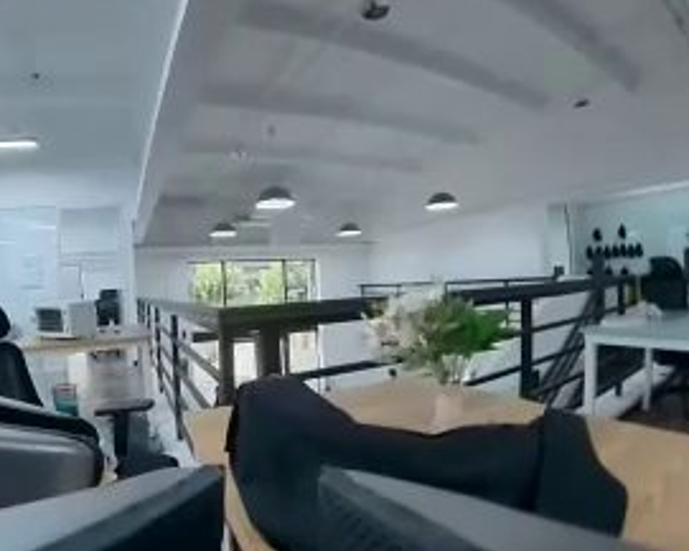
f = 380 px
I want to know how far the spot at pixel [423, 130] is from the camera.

roughly 18.5 feet

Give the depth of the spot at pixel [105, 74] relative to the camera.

roughly 11.1 feet

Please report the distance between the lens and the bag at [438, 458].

roughly 1.1 feet

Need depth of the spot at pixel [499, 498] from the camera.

roughly 0.9 feet

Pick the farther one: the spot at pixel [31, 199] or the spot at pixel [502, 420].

the spot at pixel [31, 199]

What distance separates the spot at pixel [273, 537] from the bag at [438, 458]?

roughly 0.8 feet

